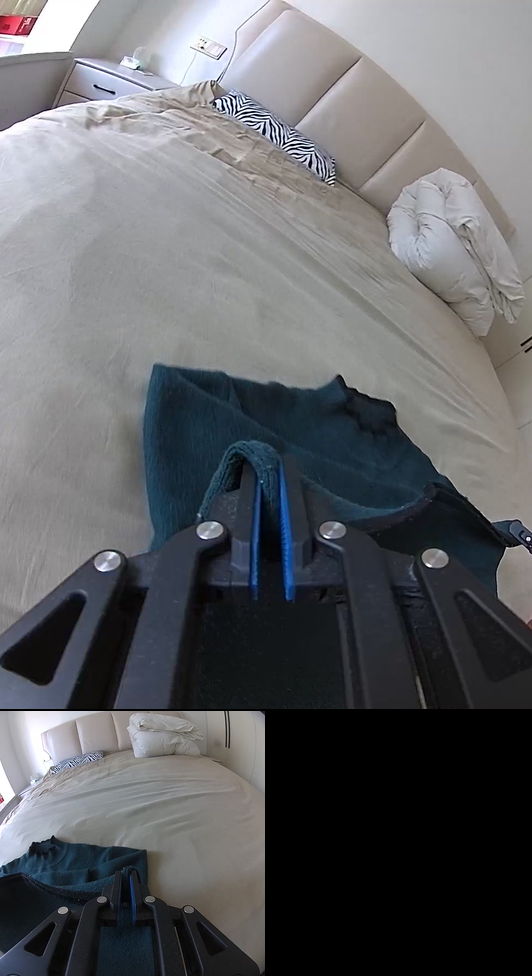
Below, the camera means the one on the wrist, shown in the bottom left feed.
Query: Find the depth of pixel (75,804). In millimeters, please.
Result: 525 mm
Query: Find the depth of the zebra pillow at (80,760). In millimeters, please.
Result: 1164 mm
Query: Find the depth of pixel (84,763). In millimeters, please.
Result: 1161 mm
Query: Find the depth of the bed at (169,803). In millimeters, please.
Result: 432 mm
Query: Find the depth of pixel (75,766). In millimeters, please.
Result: 1133 mm
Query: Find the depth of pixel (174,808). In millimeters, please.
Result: 407 mm
